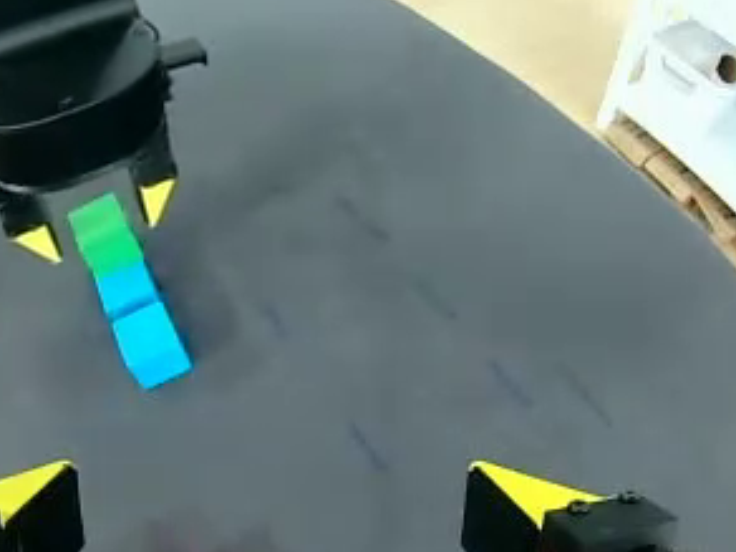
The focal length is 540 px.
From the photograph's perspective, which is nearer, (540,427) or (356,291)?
(540,427)

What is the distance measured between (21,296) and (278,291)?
0.571 feet

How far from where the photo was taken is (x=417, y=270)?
1.050ft

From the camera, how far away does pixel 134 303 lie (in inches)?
10.50

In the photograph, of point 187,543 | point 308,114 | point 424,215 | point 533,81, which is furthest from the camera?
point 533,81

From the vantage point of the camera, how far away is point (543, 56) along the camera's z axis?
1.831 meters

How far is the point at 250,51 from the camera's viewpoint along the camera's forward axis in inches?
18.10

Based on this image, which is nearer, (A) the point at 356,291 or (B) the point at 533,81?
(A) the point at 356,291

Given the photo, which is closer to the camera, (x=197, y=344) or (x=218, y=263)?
(x=197, y=344)

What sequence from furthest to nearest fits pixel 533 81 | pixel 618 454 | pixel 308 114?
pixel 533 81 → pixel 308 114 → pixel 618 454

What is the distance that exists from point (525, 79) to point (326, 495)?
1.791 m

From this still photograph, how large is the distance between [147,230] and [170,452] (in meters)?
0.155

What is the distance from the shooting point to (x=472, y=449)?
0.257 metres

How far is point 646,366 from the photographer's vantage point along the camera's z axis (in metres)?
0.287

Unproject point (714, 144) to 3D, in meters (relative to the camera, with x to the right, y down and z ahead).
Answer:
(1.032, -0.379, 1.293)

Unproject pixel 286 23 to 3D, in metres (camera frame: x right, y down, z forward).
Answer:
(-0.076, -0.255, 0.491)

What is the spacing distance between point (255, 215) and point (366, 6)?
31.1cm

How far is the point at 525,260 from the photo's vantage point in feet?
1.076

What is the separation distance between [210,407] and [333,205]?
6.09 inches

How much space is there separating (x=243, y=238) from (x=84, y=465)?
6.63 inches

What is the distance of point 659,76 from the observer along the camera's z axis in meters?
1.304

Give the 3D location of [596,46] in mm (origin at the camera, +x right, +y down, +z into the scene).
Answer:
(966, -931, 1912)

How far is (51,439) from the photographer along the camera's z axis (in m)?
0.244
